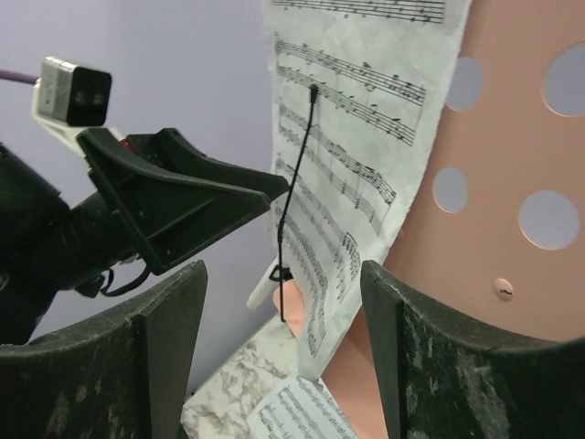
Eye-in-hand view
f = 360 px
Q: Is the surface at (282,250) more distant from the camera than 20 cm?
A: Yes.
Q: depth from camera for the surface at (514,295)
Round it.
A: Close to 13 cm.
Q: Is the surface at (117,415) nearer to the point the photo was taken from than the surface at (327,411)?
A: Yes.
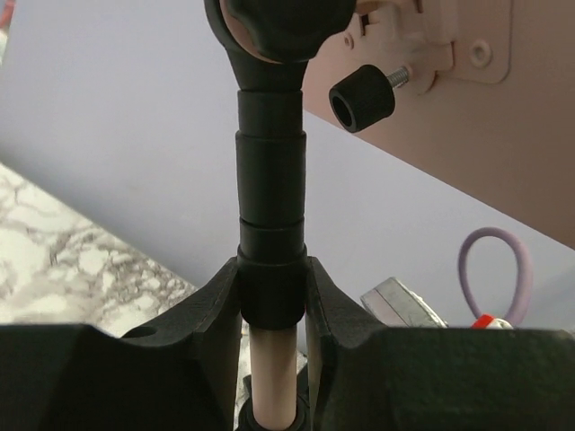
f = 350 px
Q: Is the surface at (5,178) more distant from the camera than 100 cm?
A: No.
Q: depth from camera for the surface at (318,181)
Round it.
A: Close to 55 cm.
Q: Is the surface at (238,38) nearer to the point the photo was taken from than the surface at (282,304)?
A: Yes.
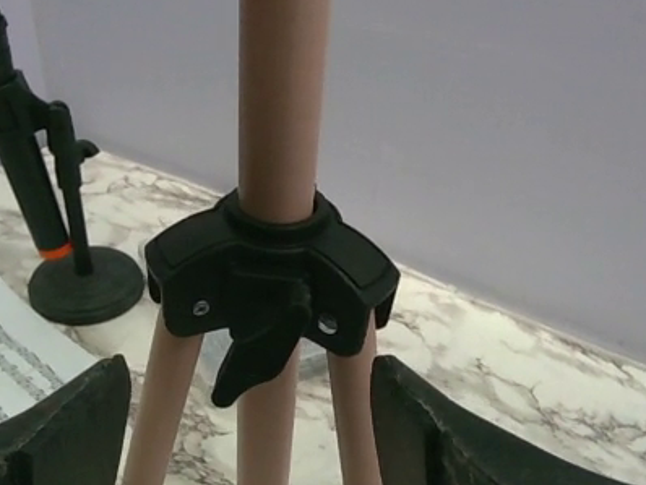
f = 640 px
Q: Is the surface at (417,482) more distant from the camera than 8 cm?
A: Yes.
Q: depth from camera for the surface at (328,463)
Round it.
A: Close to 47 cm.
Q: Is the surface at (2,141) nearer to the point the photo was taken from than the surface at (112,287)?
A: Yes.
